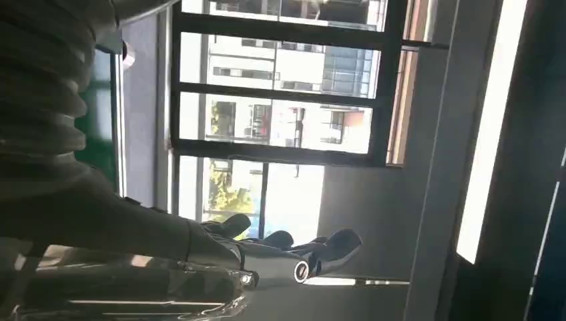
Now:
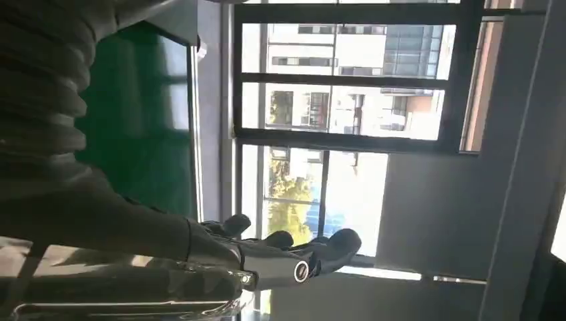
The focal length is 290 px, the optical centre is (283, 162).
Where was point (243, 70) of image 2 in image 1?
[182, 80]
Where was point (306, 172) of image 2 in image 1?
[249, 183]
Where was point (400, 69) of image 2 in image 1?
[337, 87]
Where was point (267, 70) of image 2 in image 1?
[207, 81]
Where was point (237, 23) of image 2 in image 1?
[176, 31]
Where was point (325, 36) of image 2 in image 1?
[267, 50]
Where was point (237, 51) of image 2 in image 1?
[175, 60]
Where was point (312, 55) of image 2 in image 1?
[254, 68]
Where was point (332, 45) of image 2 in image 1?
[273, 60]
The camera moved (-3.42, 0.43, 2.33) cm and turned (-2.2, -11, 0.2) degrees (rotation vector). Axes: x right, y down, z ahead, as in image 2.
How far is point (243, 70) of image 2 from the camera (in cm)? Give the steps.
Match in image 1: (182, 80)
Lens distortion: small
With the camera's turn undone = (182, 80) rotated by (2.2, 11, -0.2) degrees = (240, 72)
Disparity in x = 240 - 243 = -3 px, too small to triangulate
Depth by eye ≈ 288.5 cm
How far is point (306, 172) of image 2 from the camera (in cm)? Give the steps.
Match in image 1: (249, 183)
Lens distortion: small
With the camera's turn undone = (249, 183) rotated by (2.2, 11, -0.2) degrees = (305, 172)
Disparity in x = 305 - 306 = -1 px, too small to triangulate
Depth by eye ≈ 297.3 cm
